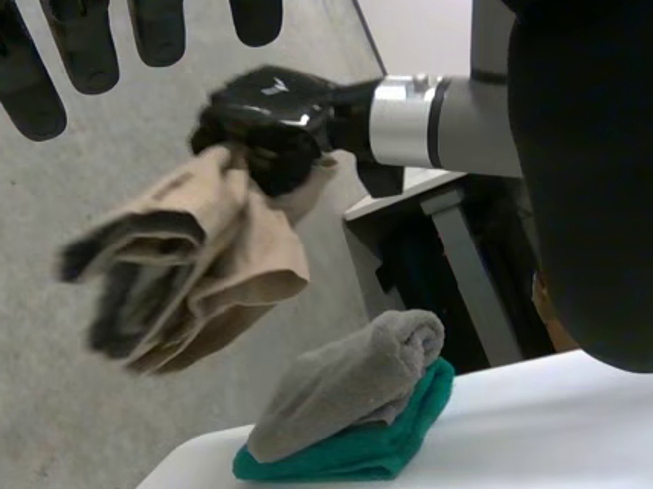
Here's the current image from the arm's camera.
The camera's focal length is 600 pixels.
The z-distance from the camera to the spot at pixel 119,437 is 826 millimetres.
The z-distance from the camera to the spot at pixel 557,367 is 663 millimetres.
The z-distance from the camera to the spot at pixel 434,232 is 1943 millimetres.
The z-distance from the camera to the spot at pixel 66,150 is 919 millimetres.
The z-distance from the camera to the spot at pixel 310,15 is 2103 millimetres.
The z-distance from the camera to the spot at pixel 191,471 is 795 millimetres.
